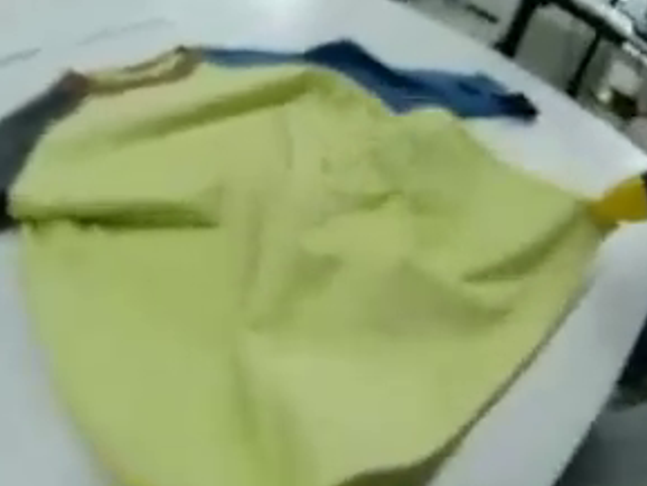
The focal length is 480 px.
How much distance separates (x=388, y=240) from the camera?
27.2 cm

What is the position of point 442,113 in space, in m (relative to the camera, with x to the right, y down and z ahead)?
(0.092, -0.102, 0.353)

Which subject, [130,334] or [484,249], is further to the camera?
[484,249]

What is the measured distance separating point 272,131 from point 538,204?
19.4cm

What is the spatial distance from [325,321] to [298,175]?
118 mm

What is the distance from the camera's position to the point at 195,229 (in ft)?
0.83

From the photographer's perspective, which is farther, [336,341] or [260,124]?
[260,124]

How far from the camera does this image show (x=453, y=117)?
35.1 centimetres

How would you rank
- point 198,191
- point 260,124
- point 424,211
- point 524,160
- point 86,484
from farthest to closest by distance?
point 524,160
point 260,124
point 424,211
point 198,191
point 86,484

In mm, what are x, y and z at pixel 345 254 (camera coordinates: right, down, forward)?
(12, 6, 253)

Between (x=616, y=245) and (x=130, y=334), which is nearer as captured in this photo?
(x=130, y=334)

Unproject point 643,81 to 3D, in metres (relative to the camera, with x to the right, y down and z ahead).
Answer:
(1.358, -0.726, 1.607)

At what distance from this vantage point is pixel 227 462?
152 mm

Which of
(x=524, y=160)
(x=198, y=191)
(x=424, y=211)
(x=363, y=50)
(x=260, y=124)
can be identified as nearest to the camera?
(x=198, y=191)

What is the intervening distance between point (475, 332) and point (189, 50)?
36.2cm

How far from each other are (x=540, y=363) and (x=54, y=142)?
335 mm

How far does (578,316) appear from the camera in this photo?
0.28m

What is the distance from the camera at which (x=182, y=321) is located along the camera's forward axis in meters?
0.21

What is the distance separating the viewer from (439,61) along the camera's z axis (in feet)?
1.86

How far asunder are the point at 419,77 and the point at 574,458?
0.41m

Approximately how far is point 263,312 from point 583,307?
0.21m

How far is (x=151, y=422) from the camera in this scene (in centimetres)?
16.7

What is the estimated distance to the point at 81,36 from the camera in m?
0.45
